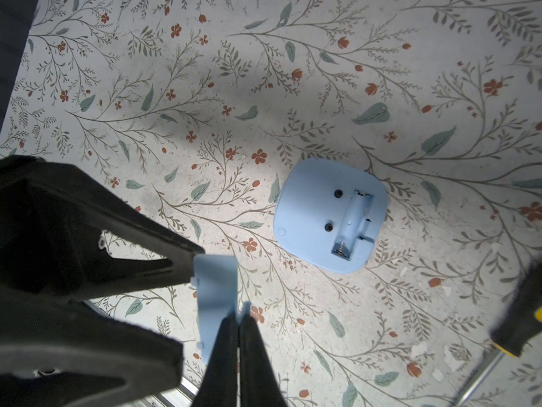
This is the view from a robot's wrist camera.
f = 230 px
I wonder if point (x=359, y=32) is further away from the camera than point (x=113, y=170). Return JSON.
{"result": false}
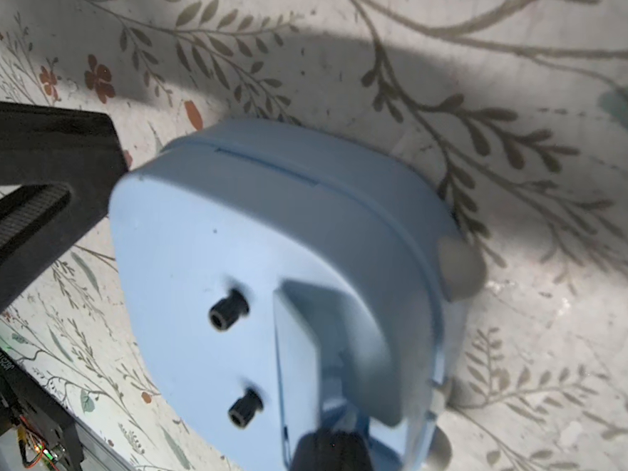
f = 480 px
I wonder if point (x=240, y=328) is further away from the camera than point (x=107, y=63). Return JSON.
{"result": false}
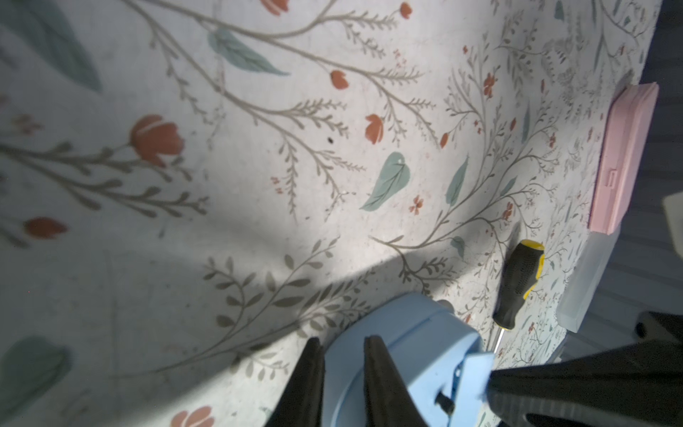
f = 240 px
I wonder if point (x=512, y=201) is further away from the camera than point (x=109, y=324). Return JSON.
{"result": true}
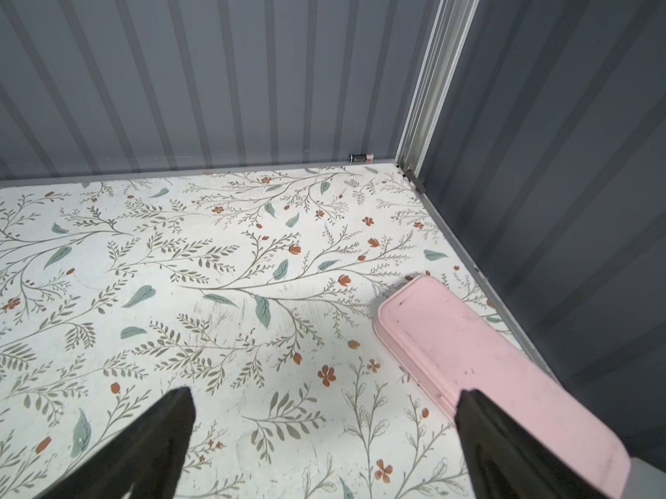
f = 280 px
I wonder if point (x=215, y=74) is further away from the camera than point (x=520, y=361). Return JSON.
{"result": true}
